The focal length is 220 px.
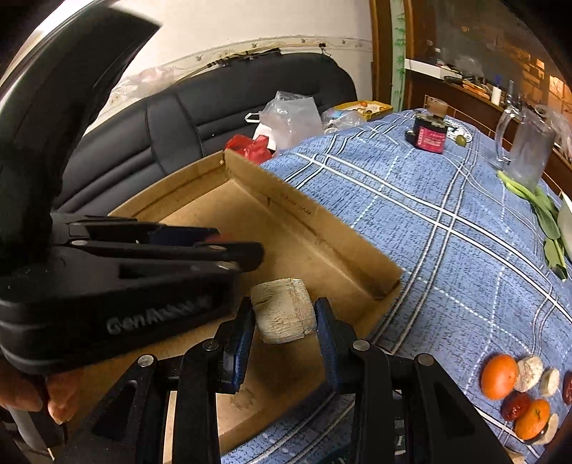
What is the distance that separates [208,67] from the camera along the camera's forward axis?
2.471 ft

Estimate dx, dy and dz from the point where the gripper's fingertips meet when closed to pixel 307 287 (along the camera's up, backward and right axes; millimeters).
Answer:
(7, -22, 17)

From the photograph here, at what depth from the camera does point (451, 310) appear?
0.408ft

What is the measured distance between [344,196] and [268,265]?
0.358 ft

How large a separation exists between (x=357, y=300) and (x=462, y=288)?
0.318ft

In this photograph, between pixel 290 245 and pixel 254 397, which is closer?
pixel 254 397

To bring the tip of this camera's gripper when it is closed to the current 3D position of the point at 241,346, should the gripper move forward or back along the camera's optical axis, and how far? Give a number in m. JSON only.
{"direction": "back", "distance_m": 0.051}

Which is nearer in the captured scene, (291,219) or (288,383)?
(288,383)

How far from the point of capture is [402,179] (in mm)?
202

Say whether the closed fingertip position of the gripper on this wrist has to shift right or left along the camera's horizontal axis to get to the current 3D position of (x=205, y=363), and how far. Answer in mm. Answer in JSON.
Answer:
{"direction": "left", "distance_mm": 28}

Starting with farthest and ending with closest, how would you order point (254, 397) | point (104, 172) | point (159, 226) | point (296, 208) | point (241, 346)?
point (104, 172), point (296, 208), point (159, 226), point (254, 397), point (241, 346)

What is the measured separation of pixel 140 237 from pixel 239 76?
96.3cm

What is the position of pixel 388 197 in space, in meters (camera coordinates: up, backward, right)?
(0.050, -0.202, 0.108)

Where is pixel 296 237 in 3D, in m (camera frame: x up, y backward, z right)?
(0.007, -0.178, 0.011)

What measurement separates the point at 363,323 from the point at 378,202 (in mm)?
133

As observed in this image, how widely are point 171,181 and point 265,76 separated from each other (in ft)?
2.976

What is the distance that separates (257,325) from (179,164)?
2.849ft

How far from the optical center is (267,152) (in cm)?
63.6

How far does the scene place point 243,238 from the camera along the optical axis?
0.180 meters

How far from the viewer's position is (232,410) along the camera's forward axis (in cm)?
10.1

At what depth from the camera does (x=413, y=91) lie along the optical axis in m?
0.760

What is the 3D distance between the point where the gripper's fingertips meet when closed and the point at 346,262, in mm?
53

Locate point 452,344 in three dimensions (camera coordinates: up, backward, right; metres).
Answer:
(-0.070, -0.109, 0.121)

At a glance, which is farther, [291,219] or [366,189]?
[366,189]

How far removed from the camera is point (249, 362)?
0.120 m

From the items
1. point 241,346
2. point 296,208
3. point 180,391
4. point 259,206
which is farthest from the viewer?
point 259,206

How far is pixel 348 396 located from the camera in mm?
104
